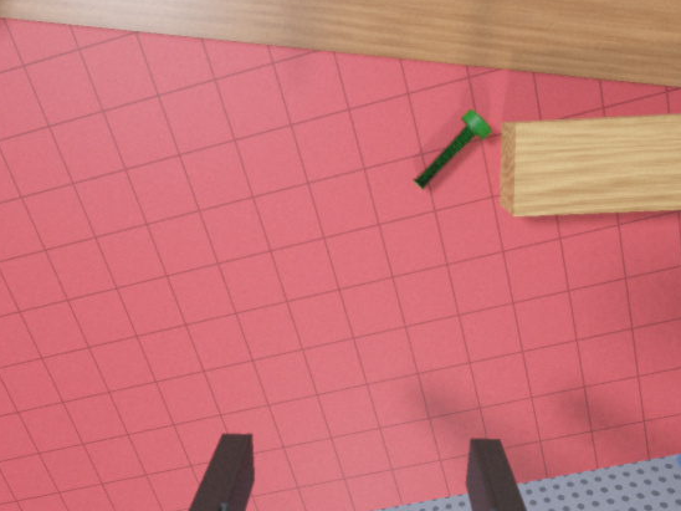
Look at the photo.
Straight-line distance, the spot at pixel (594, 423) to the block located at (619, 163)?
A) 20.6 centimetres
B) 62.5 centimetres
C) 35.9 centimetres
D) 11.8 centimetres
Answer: D) 11.8 centimetres
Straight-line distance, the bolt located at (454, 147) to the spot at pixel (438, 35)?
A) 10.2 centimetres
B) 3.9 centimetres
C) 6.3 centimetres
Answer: B) 3.9 centimetres
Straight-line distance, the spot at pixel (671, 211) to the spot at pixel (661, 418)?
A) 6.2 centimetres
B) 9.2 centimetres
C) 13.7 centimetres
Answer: B) 9.2 centimetres
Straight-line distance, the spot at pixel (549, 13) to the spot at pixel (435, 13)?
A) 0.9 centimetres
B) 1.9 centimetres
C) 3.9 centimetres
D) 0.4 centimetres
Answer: C) 3.9 centimetres
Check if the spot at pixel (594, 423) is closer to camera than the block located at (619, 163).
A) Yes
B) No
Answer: B) No
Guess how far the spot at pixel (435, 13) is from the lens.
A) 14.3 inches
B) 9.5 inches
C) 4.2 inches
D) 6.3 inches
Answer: D) 6.3 inches
